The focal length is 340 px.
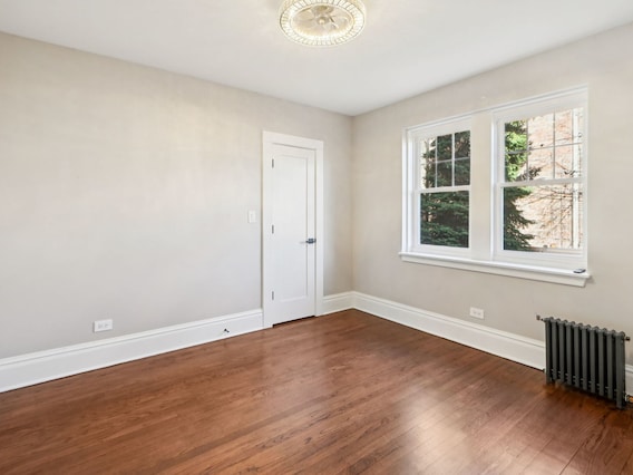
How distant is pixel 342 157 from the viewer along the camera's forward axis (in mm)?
4559

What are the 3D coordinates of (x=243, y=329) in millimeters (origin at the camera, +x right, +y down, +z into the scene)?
(-803, 1005, 3649)

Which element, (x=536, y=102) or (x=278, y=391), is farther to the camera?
(x=536, y=102)

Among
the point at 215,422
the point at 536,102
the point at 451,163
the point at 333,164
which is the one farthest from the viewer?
the point at 333,164

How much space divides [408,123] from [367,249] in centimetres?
163

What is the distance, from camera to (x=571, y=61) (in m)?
2.71

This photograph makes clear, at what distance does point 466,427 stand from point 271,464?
1189mm

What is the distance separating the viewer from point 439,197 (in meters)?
3.83

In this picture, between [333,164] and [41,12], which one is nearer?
[41,12]

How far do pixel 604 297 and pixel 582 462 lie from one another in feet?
4.29

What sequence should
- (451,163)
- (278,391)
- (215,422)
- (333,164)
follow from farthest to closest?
1. (333,164)
2. (451,163)
3. (278,391)
4. (215,422)

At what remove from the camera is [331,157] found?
4.43m

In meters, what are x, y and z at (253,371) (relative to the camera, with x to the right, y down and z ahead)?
(-0.52, 1.11, 2.77)

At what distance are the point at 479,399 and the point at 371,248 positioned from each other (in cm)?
232

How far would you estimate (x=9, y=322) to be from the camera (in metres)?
2.42

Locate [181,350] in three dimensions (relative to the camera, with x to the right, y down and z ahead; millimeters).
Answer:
(-1299, 1082, 3168)

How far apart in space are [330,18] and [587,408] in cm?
302

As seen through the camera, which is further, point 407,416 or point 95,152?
point 95,152

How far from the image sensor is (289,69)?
3084 mm

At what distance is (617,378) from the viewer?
7.60ft

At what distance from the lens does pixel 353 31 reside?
2167 mm

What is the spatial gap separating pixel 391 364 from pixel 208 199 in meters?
2.33

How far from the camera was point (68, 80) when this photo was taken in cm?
261
